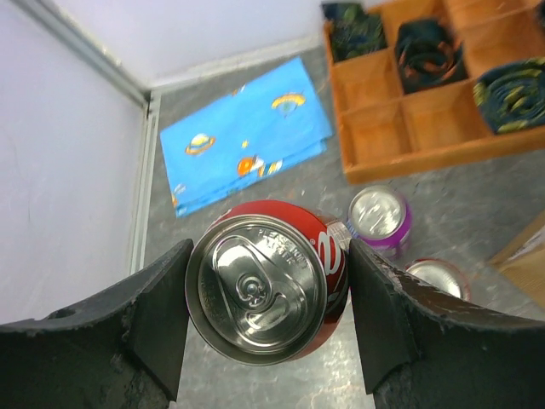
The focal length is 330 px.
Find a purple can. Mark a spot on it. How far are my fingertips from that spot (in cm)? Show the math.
Where the fingertips would meet: at (272, 246), depth ≈ 14.9 cm
Purple can: at (379, 212), depth ≈ 32.9 cm
Ahead = object depth − fingertip depth = 32.9 − 14.9 = 18.0 cm
Right of the fingertips ≈ 10.3 cm
Down from the fingertips ≈ -1.1 cm
Total distance = √(ahead² + right² + down²) = √(18.0² + 10.3² + (-1.1)²) = 20.8 cm
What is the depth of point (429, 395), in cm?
7.1
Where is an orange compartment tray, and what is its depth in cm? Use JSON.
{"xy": [394, 134], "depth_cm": 46.6}
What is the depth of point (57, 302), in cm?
47.4
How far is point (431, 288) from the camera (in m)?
0.093
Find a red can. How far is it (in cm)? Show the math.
Pixel: (267, 280)
Edges: (242, 361), (292, 204)
Size in the image = √((292 − 242)² + (361 − 204)²) = 165 px
True size ≈ 5.9 cm
Distance = focal length × true size / size in the image = 330 × 5.9 / 165 = 11.8 cm
